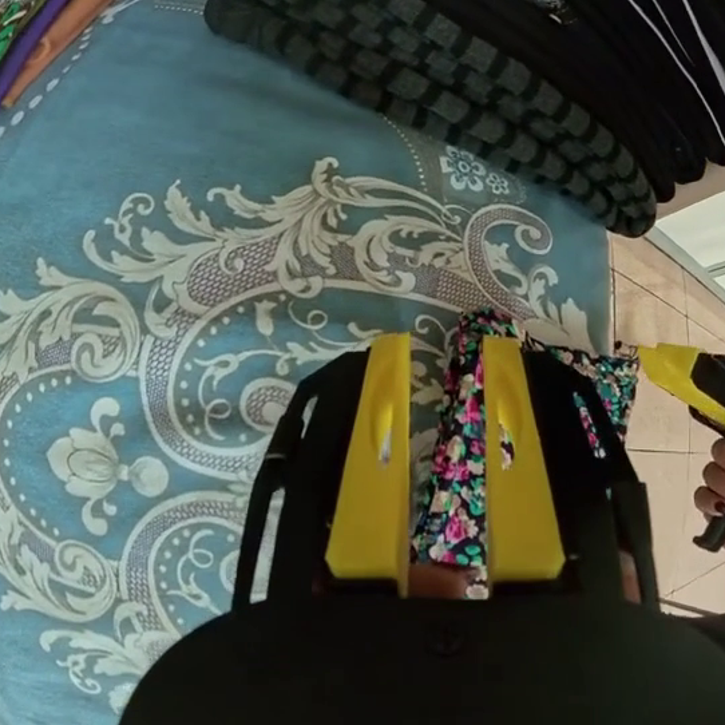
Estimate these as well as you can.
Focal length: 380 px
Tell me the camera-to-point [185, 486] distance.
approximately 19.0 cm
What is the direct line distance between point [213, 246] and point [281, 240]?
approximately 4.1 cm
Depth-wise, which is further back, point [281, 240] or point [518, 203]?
point [518, 203]
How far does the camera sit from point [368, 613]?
approximately 5.2 cm
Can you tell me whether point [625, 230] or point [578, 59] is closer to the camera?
point [578, 59]
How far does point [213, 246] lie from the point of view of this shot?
approximately 21.2 cm
